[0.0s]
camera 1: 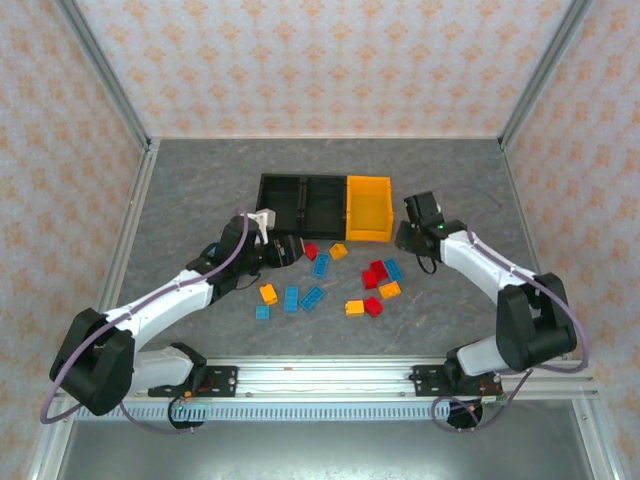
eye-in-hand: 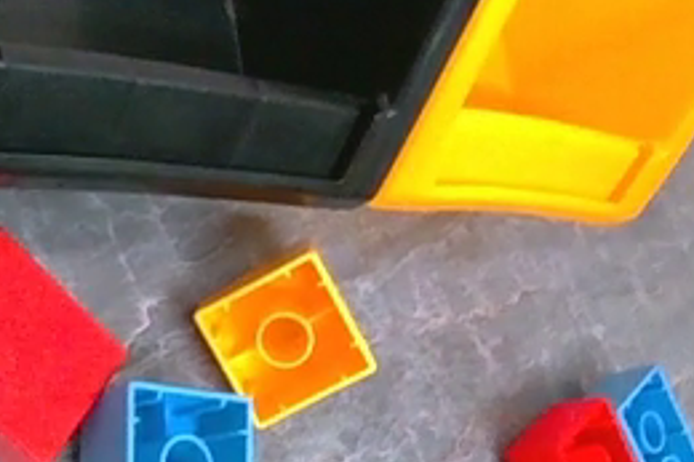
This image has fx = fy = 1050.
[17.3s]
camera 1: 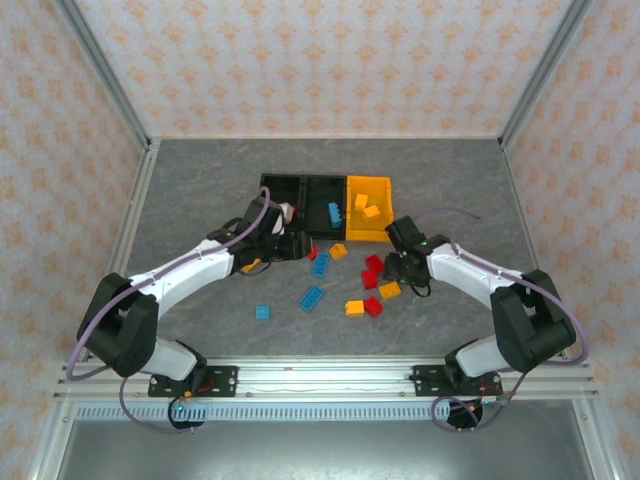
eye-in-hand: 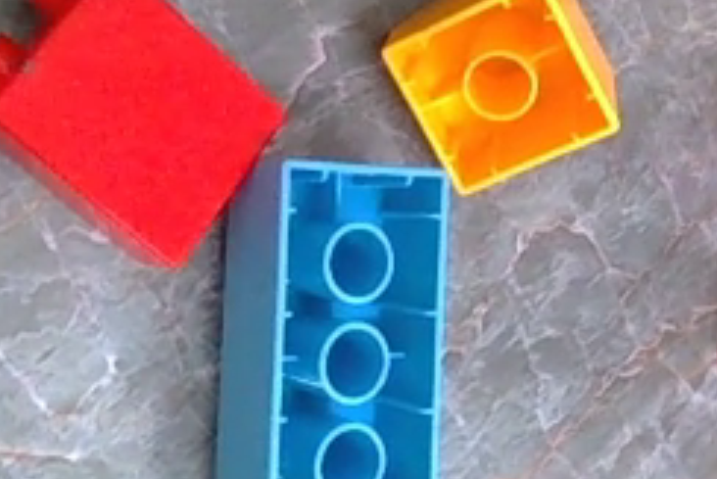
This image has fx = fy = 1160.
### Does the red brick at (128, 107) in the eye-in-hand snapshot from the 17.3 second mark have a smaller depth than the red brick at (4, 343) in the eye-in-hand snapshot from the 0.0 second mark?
Yes.

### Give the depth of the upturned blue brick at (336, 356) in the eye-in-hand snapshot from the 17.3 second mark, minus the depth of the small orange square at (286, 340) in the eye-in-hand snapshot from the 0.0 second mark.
-2.2 inches.

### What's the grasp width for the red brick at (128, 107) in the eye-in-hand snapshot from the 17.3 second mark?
1.6 inches.

